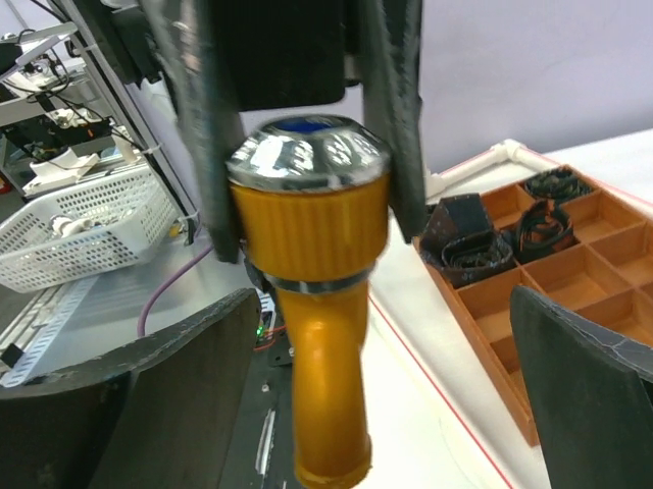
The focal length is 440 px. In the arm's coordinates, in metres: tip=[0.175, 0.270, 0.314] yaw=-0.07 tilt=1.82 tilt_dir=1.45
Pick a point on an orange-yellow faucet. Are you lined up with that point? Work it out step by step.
Orange-yellow faucet: at (309, 165)
Going straight down, the gripper lands: below the image
Gap right in the image ≈ -0.004 m
Gap up in the image ≈ -0.020 m (measured parallel to the ground, though from here the point appears above the landing spot)
Image right, in the arm's axes = (cos(yaw), sin(yaw)) = (cos(-0.07), sin(-0.07)) = (0.998, -0.070)
Image up, in the arm's axes = (-sin(yaw), cos(yaw)) = (0.070, 0.998)
Move = gap right × image right + gap up × image up = -0.004 × (0.998, -0.070) + (-0.020) × (0.070, 0.998) = (-0.005, -0.020) m
New position = tip + move = (0.175, 0.270) + (-0.005, -0.020) = (0.170, 0.250) m
Length of the move = √((-0.005)² + (-0.020)²) = 0.021 m
Lined up (within 0.02 m)? 0.021 ≥ 0.02, so no
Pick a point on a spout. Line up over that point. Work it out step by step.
Spout: at (324, 316)
Going straight down, the gripper lands: below the image
Gap right in the image ≈ -0.009 m
Gap up in the image ≈ -0.033 m (measured parallel to the ground, though from here the point appears above the landing spot)
Image right, in the arm's axes = (cos(yaw), sin(yaw)) = (cos(-0.07), sin(-0.07)) = (0.998, -0.070)
Image up, in the arm's axes = (-sin(yaw), cos(yaw)) = (0.070, 0.998)
Move = gap right × image right + gap up × image up = -0.009 × (0.998, -0.070) + (-0.033) × (0.070, 0.998) = (-0.011, -0.032) m
New position = tip + move = (0.175, 0.270) + (-0.011, -0.032) = (0.164, 0.238) m
Length of the move = √((-0.011)² + (-0.032)²) = 0.034 m
Lined up before moving (within 0.02 m)? 0.034 ≥ 0.02, so no
